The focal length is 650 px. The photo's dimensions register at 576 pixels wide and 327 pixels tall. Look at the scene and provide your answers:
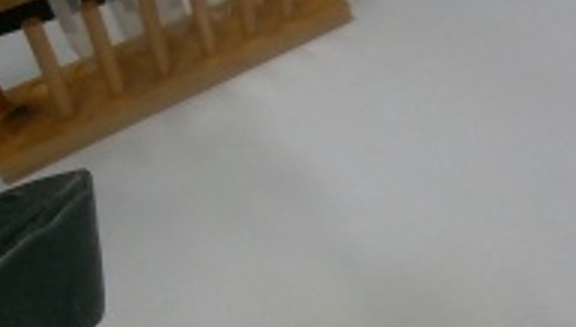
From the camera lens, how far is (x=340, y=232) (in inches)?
11.92

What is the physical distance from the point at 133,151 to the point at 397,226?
156 millimetres

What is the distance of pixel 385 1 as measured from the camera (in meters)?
0.47

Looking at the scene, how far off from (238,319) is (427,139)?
141 millimetres

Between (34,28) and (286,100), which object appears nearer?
(34,28)

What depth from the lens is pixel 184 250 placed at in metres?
0.31

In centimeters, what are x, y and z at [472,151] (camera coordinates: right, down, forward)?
(9.6, -0.6, 33.2)

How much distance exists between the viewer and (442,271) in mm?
277

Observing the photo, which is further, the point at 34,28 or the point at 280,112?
the point at 280,112

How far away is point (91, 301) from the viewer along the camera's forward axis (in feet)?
0.28

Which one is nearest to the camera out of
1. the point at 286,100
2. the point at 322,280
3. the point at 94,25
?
the point at 322,280

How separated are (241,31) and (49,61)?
122 mm

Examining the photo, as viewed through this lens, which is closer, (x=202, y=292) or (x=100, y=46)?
(x=202, y=292)

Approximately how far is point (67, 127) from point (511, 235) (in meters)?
0.24

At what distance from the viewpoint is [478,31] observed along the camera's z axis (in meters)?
0.42

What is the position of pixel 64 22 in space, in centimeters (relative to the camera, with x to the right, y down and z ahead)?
(-12.6, -8.0, 38.4)

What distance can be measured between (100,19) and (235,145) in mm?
98

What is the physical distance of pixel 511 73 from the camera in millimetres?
378

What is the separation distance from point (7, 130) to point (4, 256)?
331 mm

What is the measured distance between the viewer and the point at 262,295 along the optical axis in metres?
0.28

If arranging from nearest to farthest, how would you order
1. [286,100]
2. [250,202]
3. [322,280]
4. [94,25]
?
[322,280], [250,202], [94,25], [286,100]

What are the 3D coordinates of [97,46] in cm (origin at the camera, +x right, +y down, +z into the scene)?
(-10.3, -6.4, 36.9)

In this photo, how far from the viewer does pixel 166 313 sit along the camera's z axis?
282 millimetres
